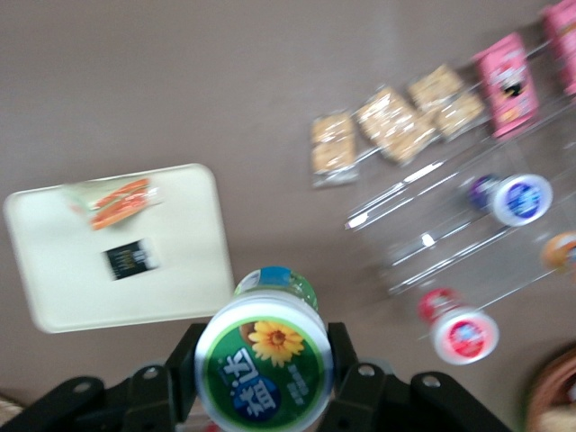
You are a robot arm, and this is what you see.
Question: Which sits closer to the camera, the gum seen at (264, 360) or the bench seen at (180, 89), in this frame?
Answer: The gum

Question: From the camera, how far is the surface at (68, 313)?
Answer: 64.2 cm

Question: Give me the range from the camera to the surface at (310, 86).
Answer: 55.0 cm

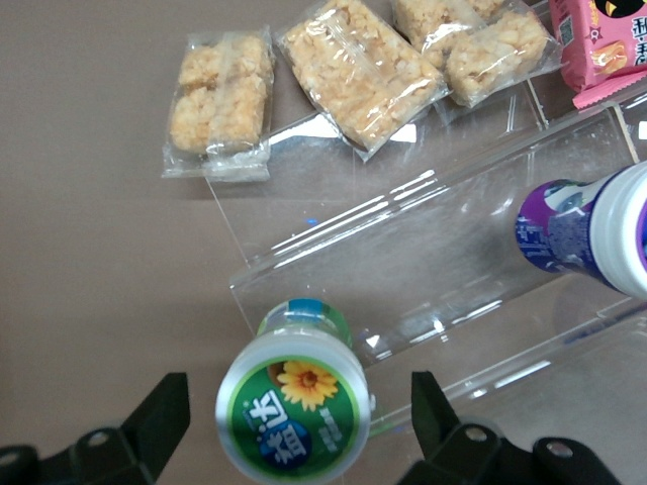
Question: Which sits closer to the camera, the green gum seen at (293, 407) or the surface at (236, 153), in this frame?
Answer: The green gum seen at (293, 407)

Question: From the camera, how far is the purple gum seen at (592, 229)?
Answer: 14.6 cm

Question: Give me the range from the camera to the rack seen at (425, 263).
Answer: 30.0 cm

